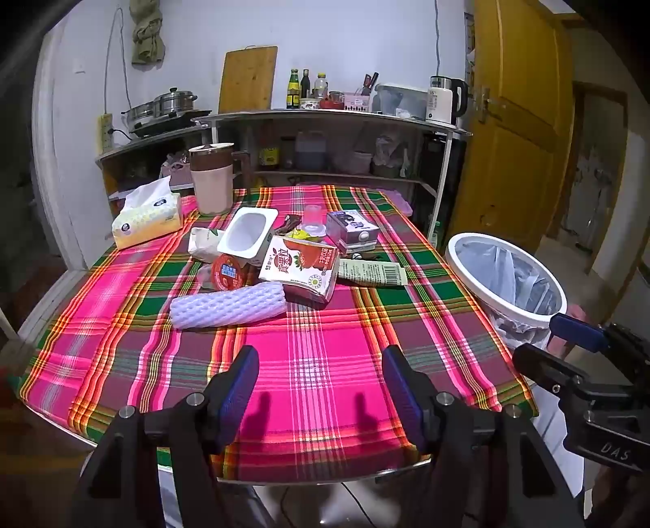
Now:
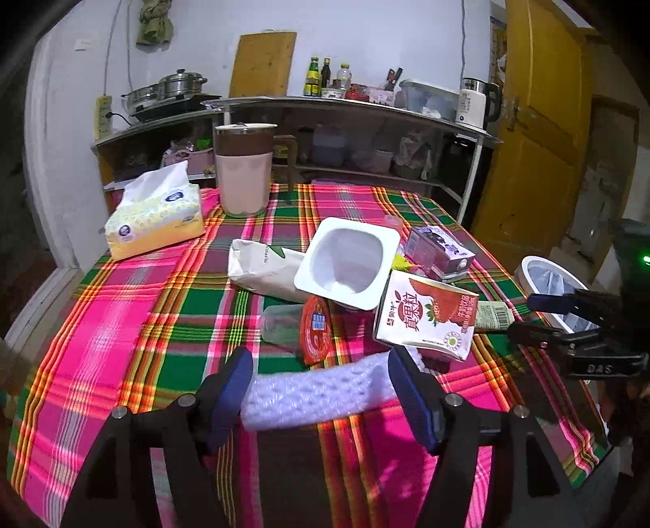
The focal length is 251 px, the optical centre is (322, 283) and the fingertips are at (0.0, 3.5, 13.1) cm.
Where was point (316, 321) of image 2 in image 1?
[226, 269]
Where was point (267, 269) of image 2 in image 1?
[208, 244]
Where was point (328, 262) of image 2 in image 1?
[240, 235]
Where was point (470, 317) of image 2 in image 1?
[328, 263]
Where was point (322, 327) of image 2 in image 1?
[232, 275]
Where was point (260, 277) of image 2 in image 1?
[204, 249]
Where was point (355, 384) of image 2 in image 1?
[234, 300]
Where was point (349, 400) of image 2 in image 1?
[229, 310]
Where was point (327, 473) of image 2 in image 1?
[213, 359]
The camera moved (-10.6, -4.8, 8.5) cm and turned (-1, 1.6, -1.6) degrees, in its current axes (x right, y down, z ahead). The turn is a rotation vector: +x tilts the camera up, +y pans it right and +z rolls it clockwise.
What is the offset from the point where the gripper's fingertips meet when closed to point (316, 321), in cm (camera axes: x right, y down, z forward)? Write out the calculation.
Match in image 1: (226, 269)
Lens distortion: too large to triangulate
Depth ≈ 16.6 cm
Right of the camera = (x - centre x) * depth / focal length = (316 - 322) * 16.6 / 251 = -0.4 cm
Down from the camera = (y - centre y) * depth / focal length = (321 - 283) * 16.6 / 251 = 2.5 cm
From the fingertips = (right, down, depth) - fingertips = (-0.4, 2.5, 16.6) - (0.0, 3.5, 13.1) = (-0.4, -1.0, 3.5) cm
Would the fingertips close on that exact spot? no
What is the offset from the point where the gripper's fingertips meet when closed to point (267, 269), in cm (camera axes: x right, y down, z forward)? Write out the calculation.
Match in image 1: (208, 244)
Lens distortion: too large to triangulate
Depth ≈ 20.2 cm
Right of the camera = (x - centre x) * depth / focal length = (267 - 322) * 20.2 / 251 = -4.4 cm
Down from the camera = (y - centre y) * depth / focal length = (269 - 283) * 20.2 / 251 = -1.1 cm
From the fingertips = (right, down, depth) - fingertips = (-4.4, -1.1, 20.2) - (0.0, 3.5, 13.1) = (-4.4, -4.6, 7.1) cm
Would the fingertips close on that exact spot? no
